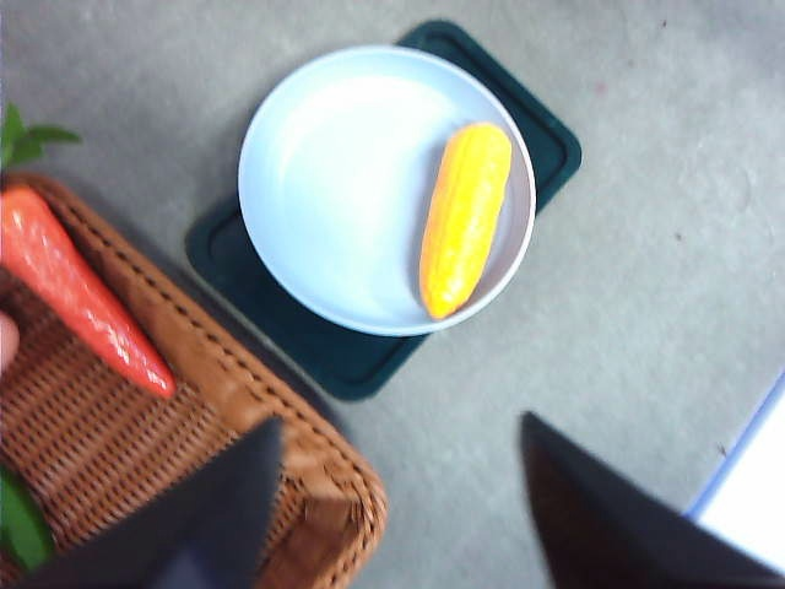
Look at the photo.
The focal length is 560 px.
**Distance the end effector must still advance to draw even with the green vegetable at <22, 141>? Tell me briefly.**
198 mm more.

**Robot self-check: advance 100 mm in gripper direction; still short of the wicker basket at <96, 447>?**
Yes

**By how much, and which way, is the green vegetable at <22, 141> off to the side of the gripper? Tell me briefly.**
About 200 mm left, I think.

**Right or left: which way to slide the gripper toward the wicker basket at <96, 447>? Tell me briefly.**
Left, judging by the image.

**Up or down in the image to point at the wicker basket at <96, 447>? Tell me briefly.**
Looks like down.

